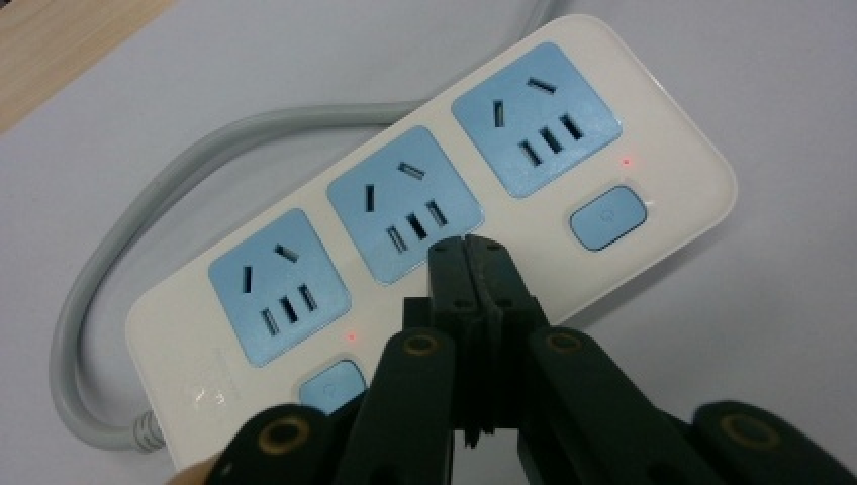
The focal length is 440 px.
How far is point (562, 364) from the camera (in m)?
0.065
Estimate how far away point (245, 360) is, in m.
0.121
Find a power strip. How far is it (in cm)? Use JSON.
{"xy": [554, 160], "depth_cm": 11.5}
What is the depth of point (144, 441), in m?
0.133
